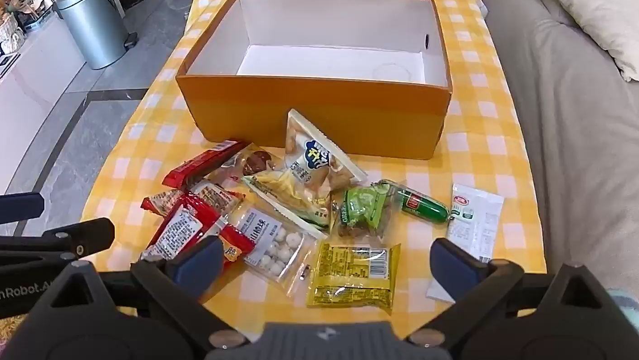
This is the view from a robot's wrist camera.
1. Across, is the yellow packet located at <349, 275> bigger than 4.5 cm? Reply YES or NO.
YES
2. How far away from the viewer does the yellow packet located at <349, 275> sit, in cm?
31.3 cm
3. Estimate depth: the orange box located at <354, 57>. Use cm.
52.0 cm
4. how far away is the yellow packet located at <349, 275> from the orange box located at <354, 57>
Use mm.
342 mm
